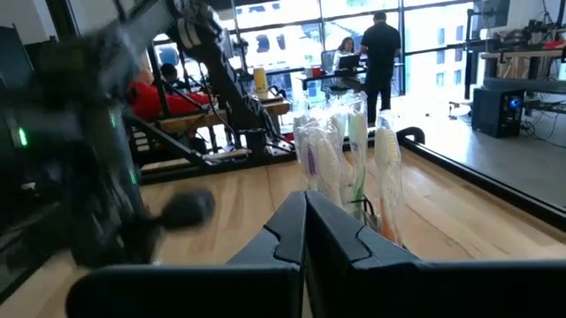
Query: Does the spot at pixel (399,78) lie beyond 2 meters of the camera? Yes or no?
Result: Yes
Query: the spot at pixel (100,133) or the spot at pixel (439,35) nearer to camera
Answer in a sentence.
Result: Looking at the spot at pixel (100,133) and the spot at pixel (439,35), the camera sits closer to the spot at pixel (100,133).
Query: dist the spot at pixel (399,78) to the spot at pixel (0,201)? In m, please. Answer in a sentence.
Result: The 3D distance between the spot at pixel (399,78) and the spot at pixel (0,201) comes to 4.84 meters.
